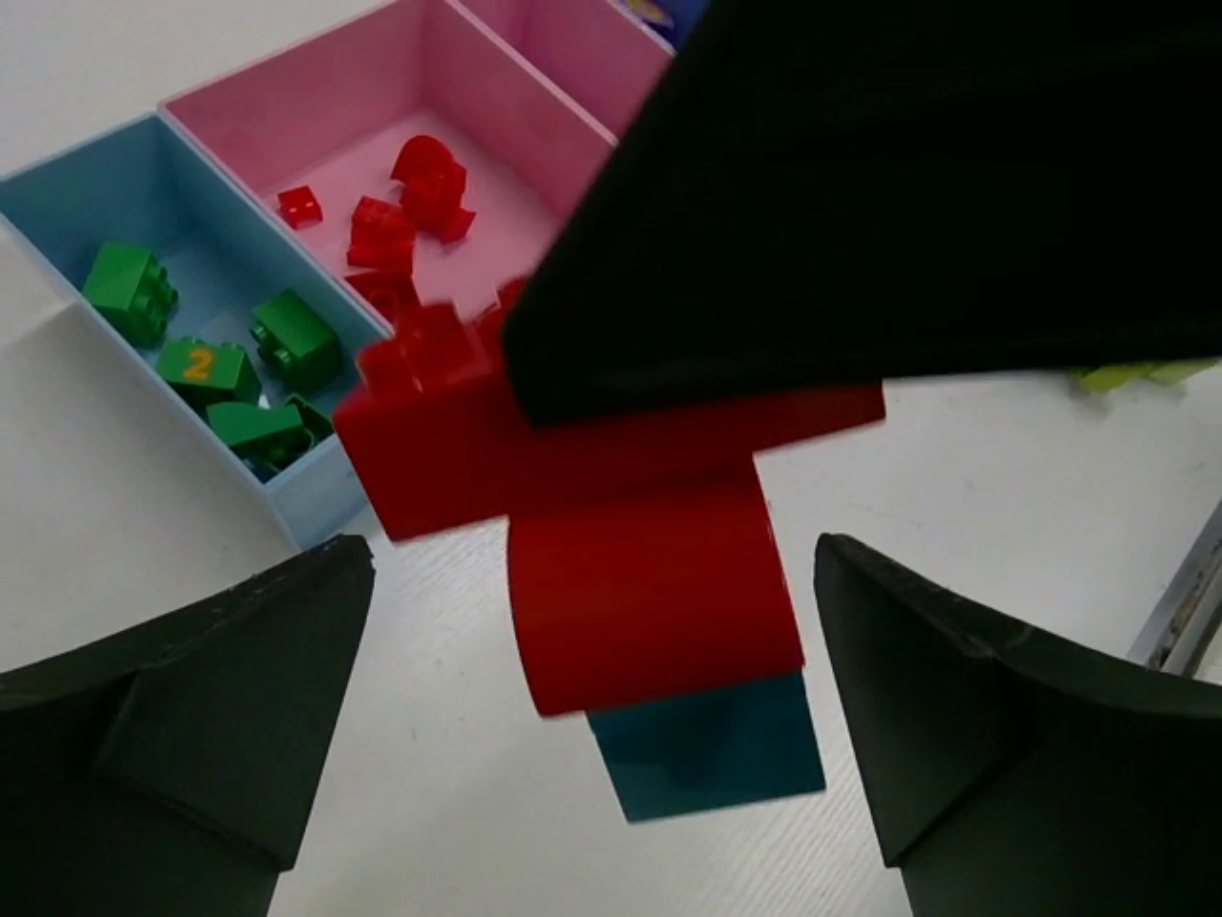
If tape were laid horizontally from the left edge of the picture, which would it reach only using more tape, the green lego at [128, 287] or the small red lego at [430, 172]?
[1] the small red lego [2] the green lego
1
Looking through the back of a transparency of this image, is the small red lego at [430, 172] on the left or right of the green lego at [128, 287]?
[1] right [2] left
2
